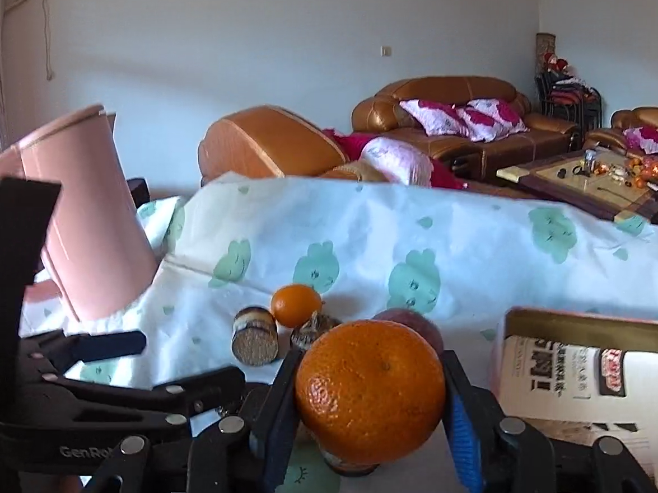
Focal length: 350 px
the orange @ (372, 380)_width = 1.7 in
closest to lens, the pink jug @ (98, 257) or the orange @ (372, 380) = the orange
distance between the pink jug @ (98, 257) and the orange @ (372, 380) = 13.5 in
